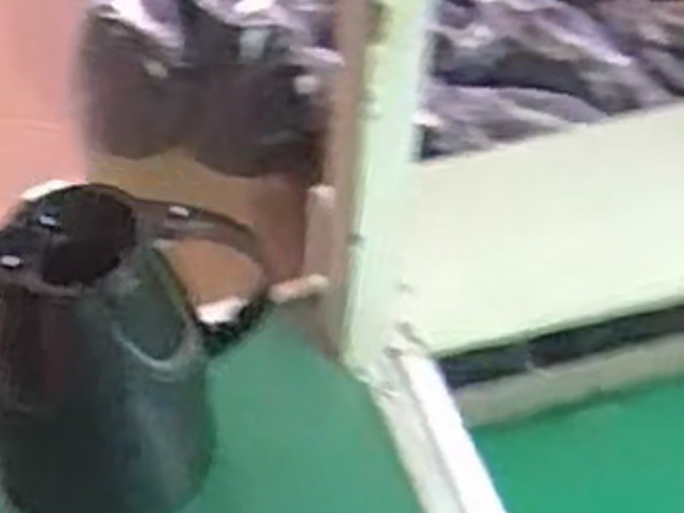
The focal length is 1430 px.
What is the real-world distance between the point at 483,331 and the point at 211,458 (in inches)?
7.64

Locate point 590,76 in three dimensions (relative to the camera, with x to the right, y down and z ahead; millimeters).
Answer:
(220, -161, 1361)

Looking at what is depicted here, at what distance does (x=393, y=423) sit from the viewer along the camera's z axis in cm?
84.0

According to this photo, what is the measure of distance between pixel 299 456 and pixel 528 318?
0.175m

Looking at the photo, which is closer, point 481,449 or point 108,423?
point 108,423

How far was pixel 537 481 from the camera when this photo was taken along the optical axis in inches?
34.49

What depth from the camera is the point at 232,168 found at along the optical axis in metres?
1.493

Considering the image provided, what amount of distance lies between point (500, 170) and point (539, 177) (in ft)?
0.081

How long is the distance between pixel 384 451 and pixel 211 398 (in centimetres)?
11.1

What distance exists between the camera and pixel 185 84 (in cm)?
146.5

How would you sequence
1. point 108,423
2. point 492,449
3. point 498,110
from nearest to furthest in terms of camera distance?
point 108,423 → point 492,449 → point 498,110

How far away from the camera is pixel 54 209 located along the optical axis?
0.711 metres

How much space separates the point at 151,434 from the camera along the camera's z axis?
794 mm

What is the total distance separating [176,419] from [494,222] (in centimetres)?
25.0

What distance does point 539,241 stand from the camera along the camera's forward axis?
91.2 centimetres

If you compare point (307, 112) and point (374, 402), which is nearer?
point (374, 402)

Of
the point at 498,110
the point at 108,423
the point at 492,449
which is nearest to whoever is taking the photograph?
the point at 108,423

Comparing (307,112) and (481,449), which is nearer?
(481,449)

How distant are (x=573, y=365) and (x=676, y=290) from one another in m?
0.132

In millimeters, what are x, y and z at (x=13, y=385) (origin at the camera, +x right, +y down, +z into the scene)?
(-189, 74, 809)

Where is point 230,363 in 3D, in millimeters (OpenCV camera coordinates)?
(-61, 59, 784)

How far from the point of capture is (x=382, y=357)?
2.860ft

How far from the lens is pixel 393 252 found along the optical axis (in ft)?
2.935
